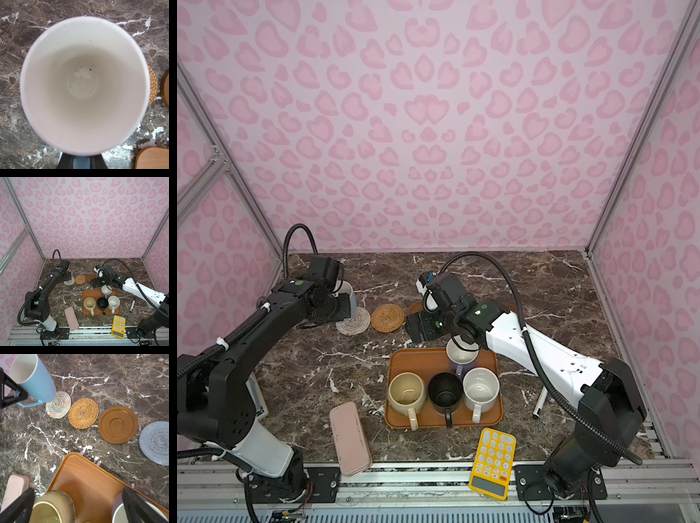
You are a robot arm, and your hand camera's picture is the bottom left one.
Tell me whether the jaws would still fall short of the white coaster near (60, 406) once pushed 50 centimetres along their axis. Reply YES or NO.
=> NO
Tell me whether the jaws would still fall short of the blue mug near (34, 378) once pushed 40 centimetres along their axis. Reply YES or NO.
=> NO
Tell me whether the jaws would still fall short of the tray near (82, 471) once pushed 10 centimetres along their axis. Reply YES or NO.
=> YES
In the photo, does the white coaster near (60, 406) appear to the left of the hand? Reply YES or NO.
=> YES
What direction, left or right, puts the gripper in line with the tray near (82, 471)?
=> Right, that's it.
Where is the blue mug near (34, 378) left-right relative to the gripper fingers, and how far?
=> 0.10 metres to the left, more or less.
